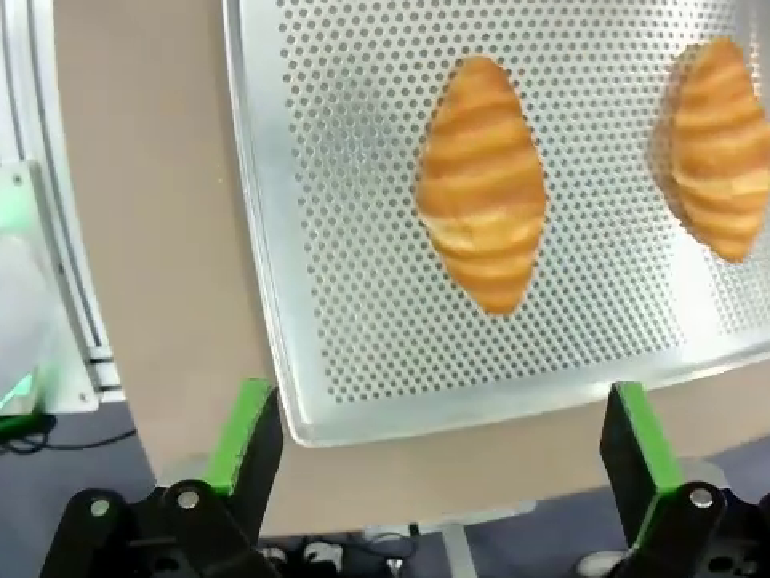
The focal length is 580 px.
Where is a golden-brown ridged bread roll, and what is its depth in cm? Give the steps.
Pixel: (482, 181)
Edge pixels: (469, 294), (497, 67)
Size in pixels = √((497 - 469)² + (294 - 67)²) = 229 px
Actual size ≈ 12.8 cm
Depth = focal length · actual size / size in pixels = 580 · 12.8 / 229 = 32.4 cm
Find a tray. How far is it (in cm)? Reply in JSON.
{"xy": [351, 26], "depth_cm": 30.5}
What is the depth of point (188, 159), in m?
0.31
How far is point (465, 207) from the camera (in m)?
0.30
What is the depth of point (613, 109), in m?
0.34
